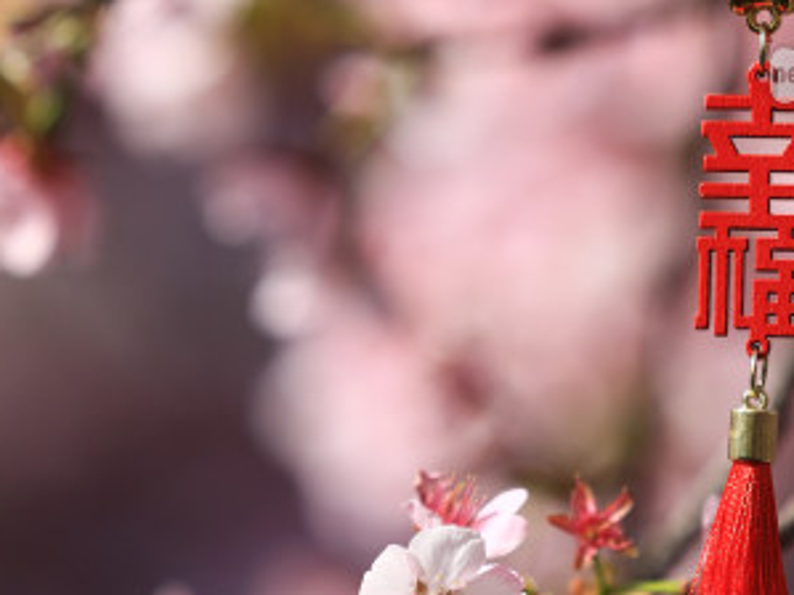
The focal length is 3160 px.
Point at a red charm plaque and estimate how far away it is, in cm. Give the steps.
Location: (760, 213)
Edge pixels: (760, 67), (760, 349)
Apparent span = 349 - 67 = 282 px
True span ≈ 5.4 cm
Depth = focal length * true span / apparent span = 3160 * 5.4 / 282 = 60.5 cm
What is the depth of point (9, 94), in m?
0.81
